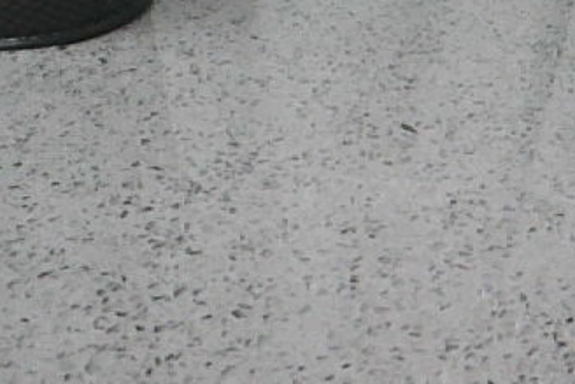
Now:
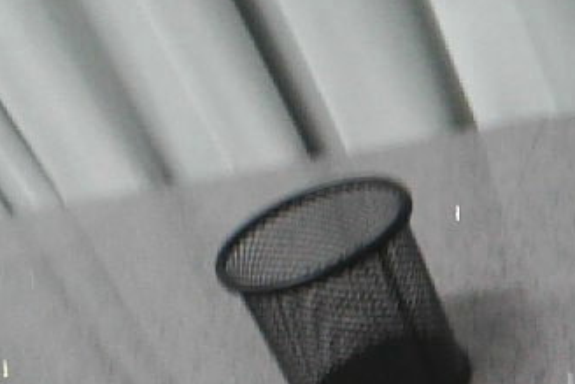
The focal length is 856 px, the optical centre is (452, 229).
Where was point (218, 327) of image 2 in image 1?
out of view
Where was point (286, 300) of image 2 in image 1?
out of view
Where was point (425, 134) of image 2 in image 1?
out of view
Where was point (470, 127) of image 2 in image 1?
out of view
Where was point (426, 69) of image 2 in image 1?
out of view
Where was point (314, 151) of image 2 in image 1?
out of view
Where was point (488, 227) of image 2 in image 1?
out of view
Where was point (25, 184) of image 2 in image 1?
out of view
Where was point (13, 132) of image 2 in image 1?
out of view
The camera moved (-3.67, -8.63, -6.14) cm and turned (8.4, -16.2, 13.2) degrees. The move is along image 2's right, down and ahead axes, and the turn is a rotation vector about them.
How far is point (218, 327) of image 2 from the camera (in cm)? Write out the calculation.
Same point in image 1: out of view, so can't triangulate
Depth ≈ 52.9 cm
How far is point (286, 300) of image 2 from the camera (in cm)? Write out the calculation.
Same point in image 1: out of view, so can't triangulate
Depth ≈ 34.9 cm
